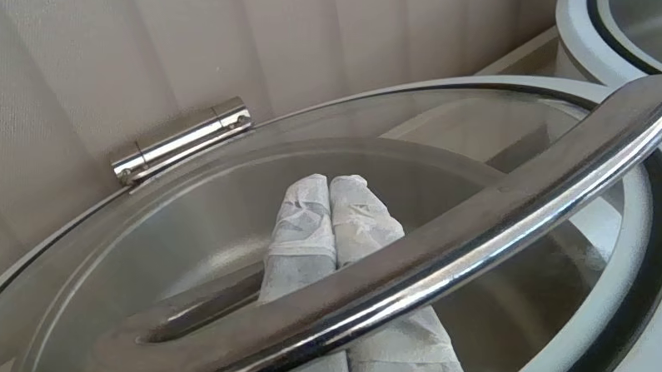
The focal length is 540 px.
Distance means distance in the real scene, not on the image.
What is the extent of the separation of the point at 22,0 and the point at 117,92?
86 millimetres

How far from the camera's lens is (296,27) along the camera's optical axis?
45.8cm

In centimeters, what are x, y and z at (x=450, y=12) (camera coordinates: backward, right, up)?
(-54.6, 11.4, 16.6)

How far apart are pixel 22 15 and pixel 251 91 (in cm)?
18.1

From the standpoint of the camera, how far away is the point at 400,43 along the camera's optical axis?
530mm

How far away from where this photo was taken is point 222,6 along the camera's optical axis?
41.4 centimetres

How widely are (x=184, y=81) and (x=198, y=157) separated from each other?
0.06 metres

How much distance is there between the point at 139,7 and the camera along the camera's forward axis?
1.245 ft

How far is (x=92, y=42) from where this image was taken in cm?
37.1

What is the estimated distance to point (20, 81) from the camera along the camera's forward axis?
354mm

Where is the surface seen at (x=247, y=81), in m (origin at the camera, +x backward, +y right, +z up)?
(-0.454, -0.070, 0.086)

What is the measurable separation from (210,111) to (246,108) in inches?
1.64

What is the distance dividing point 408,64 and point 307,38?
12.4 cm

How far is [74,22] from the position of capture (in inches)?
14.12

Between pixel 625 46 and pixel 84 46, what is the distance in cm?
37.7

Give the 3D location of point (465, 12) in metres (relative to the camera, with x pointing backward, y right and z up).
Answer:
(-0.559, 0.130, 0.169)

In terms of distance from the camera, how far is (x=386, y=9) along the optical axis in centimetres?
50.2

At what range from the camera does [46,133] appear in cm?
37.8
